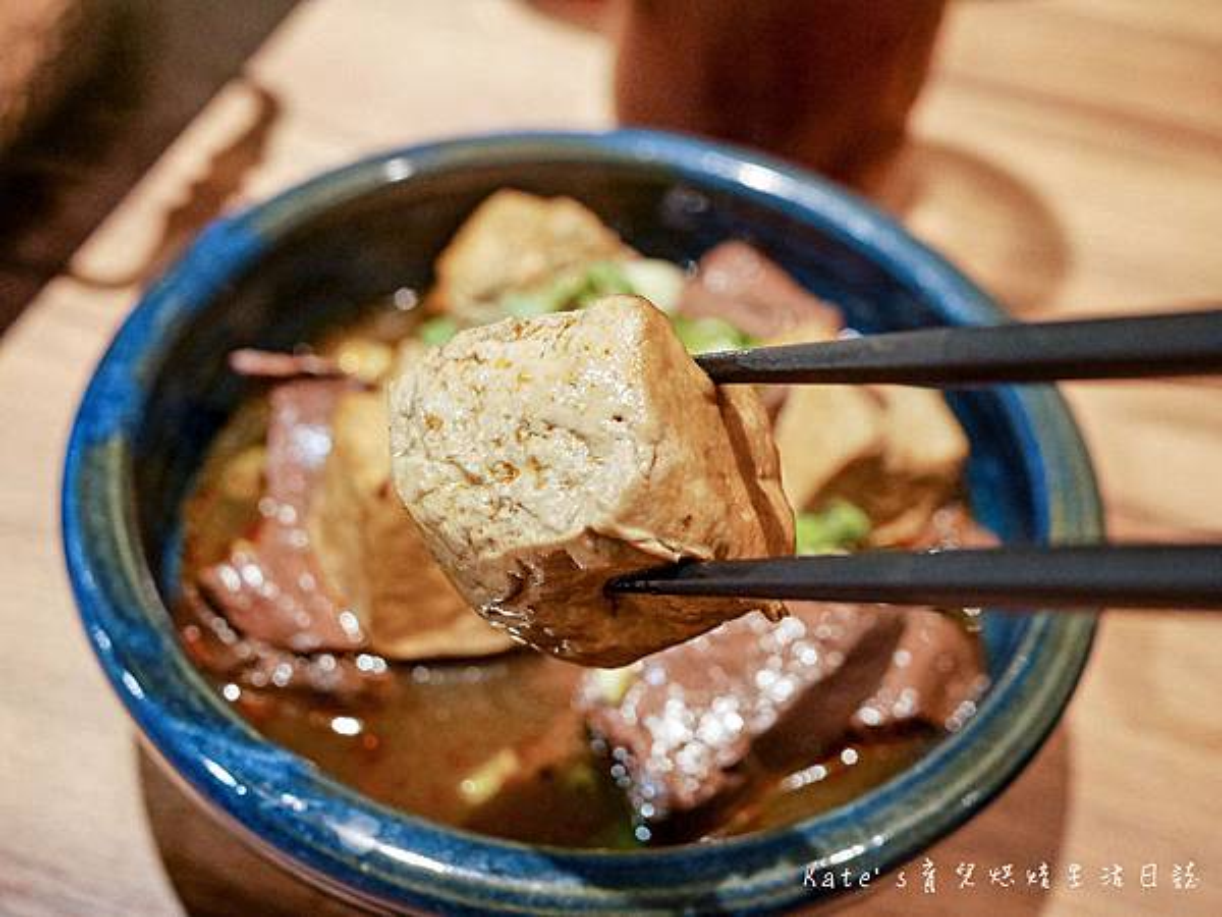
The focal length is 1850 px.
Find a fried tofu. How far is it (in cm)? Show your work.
Pixel: (583, 475)
Opposite edges: (392, 394), (787, 553)
Span in the image = √((787 - 392)² + (553 - 394)²) = 426 px
Physical span ≈ 3.8 cm
Depth = focal length × physical span / span in the image = 1850 × 3.8 / 426 = 16.5 cm
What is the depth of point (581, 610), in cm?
16.9
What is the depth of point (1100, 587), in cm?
13.5
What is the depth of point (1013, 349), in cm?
15.1
